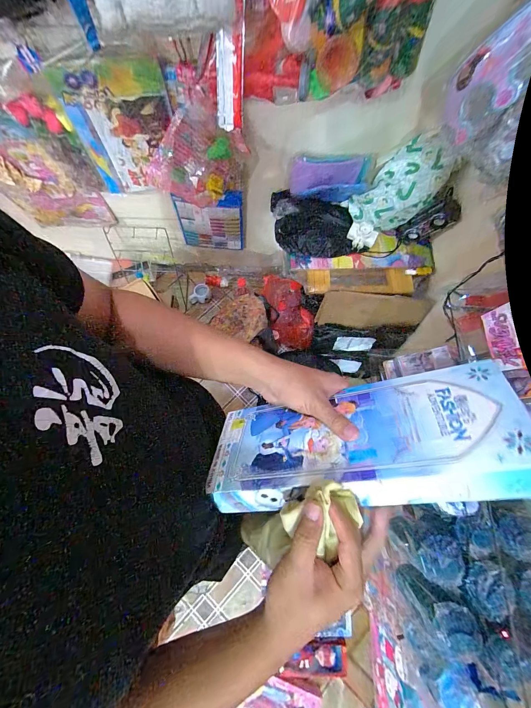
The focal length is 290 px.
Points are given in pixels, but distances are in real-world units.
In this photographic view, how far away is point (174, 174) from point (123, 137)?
148 millimetres

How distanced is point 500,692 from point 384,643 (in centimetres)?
80.9

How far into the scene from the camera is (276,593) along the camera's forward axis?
0.836ft

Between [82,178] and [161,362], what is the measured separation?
87.5 cm

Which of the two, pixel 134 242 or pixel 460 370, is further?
pixel 134 242

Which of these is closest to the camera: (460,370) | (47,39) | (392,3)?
(460,370)

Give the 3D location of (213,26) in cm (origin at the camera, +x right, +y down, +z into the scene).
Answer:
(-8.5, -54.4, 48.8)

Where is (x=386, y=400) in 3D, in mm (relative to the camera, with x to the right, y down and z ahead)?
(132, 51, 320)

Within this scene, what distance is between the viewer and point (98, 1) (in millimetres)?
462

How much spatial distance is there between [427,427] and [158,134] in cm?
93.2

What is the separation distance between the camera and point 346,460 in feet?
0.944

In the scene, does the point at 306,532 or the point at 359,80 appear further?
the point at 359,80

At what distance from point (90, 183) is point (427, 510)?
1.305 meters

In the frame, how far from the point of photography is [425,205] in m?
0.851

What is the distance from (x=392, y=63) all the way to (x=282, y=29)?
0.786ft

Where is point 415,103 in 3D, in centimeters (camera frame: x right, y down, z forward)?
(38.7, -64.5, 75.7)

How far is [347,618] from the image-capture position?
1.154 m

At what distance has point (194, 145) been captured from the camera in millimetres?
784

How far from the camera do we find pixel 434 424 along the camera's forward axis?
0.902 feet

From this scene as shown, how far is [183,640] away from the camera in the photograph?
29.5cm

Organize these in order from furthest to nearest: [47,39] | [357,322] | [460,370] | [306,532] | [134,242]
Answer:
[134,242] → [357,322] → [47,39] → [460,370] → [306,532]

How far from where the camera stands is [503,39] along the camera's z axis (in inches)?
17.48
